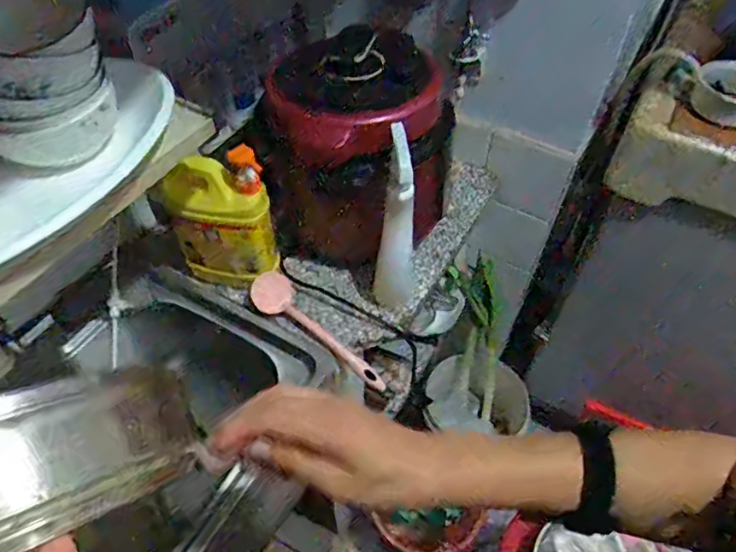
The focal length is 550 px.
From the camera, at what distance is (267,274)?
32.49 inches

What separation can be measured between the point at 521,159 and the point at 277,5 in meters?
0.481

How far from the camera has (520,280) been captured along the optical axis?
119.8 cm

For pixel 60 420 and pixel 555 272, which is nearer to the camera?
pixel 60 420

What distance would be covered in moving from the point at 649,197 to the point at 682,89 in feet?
0.594

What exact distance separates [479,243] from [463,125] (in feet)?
0.916

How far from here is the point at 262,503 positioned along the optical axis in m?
0.371

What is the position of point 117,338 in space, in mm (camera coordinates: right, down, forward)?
(-374, 94, 828)

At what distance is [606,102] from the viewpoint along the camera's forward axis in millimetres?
831

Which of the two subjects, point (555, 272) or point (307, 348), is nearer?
point (307, 348)

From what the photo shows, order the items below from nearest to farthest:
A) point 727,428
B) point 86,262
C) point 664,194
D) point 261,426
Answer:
point 261,426
point 86,262
point 664,194
point 727,428

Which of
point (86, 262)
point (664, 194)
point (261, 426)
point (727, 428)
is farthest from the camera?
point (727, 428)

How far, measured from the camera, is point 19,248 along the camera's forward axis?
0.502 metres

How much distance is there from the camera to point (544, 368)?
1.313m

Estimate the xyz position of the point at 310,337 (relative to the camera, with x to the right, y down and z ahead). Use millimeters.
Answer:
(-85, 92, 821)

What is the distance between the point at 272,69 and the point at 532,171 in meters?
0.485

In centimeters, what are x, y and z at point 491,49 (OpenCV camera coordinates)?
(19.0, -34.9, 85.4)

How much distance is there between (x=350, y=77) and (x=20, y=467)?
609 mm

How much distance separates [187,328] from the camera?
33.42 inches

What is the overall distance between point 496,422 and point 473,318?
32.5cm

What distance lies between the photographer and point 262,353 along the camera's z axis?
0.816 m

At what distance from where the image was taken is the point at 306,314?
32.76 inches

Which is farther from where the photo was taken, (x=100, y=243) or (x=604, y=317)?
(x=604, y=317)
